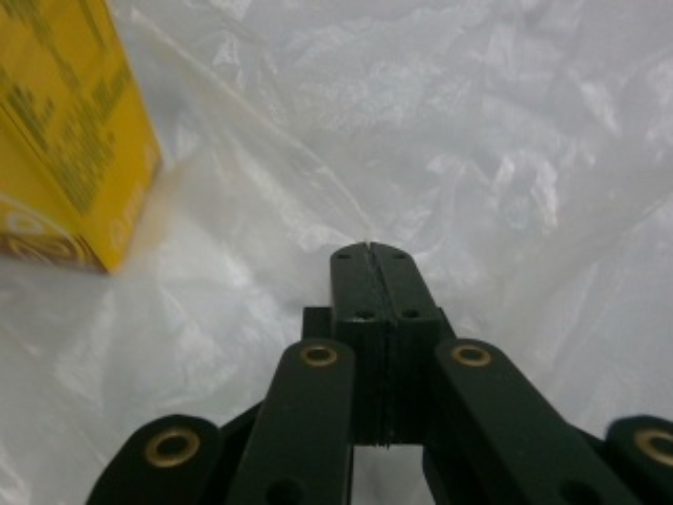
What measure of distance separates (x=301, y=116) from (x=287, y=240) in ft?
0.150

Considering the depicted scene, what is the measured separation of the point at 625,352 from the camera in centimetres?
11.0

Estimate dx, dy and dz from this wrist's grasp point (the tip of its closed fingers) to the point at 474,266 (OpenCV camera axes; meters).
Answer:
(0.029, -0.005, 0.007)

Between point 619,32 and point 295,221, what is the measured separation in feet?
0.498

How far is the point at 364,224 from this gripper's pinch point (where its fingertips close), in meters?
0.020

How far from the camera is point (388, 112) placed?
0.147 metres

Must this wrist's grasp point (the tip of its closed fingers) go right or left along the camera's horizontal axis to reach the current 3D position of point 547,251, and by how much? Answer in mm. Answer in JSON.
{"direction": "right", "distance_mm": 50}

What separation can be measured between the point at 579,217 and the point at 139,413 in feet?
0.407

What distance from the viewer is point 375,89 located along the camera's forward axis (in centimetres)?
15.2

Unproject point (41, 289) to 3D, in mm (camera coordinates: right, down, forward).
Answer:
(-73, 9, 110)

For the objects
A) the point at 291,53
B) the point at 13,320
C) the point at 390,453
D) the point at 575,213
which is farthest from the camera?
the point at 291,53

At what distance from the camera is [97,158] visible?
0.321 feet

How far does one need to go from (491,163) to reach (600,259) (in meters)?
0.041

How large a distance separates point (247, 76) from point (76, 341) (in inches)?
3.80

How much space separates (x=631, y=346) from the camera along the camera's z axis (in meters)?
0.111

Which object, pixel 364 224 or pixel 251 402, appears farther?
pixel 364 224

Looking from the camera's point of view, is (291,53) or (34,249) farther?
(291,53)

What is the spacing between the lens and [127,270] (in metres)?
0.114

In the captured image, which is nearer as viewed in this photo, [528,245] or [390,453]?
[390,453]

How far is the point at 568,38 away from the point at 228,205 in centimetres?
14.3

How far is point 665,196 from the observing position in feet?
0.445

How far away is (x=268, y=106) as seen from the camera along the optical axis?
145mm

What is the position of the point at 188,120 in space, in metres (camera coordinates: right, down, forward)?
(-0.046, -0.040, 0.139)

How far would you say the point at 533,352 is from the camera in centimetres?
10.8

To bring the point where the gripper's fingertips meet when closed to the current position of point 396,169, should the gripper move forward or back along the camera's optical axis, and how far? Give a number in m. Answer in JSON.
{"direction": "forward", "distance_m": 0.022}

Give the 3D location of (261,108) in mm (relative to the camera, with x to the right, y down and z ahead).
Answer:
(-24, -46, 144)

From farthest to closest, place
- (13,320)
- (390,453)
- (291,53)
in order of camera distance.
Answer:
1. (291,53)
2. (13,320)
3. (390,453)
